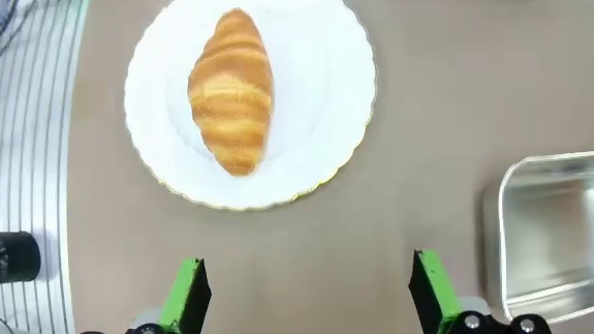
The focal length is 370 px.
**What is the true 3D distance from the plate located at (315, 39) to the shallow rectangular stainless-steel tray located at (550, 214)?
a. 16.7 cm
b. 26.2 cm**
b.

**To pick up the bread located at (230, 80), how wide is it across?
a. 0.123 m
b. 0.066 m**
b.

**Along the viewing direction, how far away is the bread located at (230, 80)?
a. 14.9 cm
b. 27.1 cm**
b.

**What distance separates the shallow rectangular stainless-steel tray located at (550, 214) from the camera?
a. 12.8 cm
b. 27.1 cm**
b.

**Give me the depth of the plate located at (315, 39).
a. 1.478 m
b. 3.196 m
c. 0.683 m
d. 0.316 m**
d.

